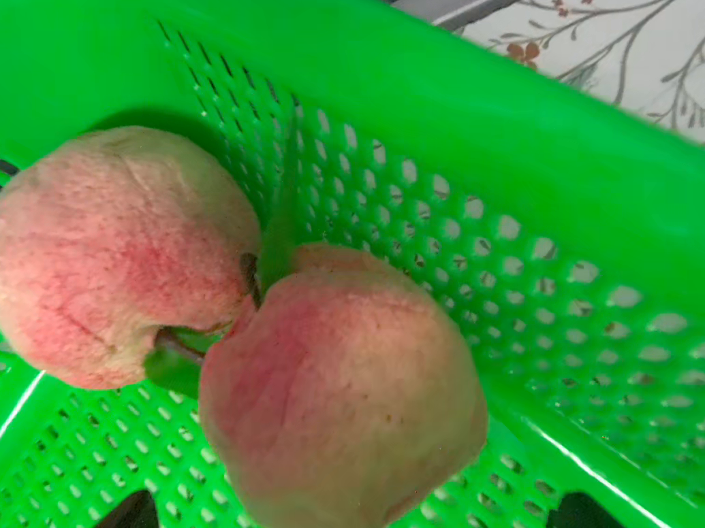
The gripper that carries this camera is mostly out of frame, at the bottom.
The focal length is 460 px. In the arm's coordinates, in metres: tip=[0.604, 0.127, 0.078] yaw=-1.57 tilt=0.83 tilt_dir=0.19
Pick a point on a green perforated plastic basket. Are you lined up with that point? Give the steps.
Green perforated plastic basket: at (648, 194)
Where the gripper would land if it went straight down: (365, 517)
Offset right in the picture ≈ 0.050 m
Offset up in the picture ≈ 0.048 m
Picture right, in the arm's axes = (cos(yaw), sin(yaw)) = (cos(-1.57), sin(-1.57)) = (0.001, -1.000)
Picture up, in the arm's axes = (-sin(yaw), cos(yaw)) = (1.000, 0.001)
Move = offset right × picture right + offset up × picture up = 0.050 × (0.001, -1.000) + 0.048 × (1.000, 0.001) = (0.048, -0.050) m
Target = tip + move = (0.604, 0.127) + (0.048, -0.050) = (0.652, 0.077) m
Length of the move = √(0.048² + (-0.050)²) = 0.069 m
Lined up (within 0.02 m)? 0.069 ≥ 0.02, so no
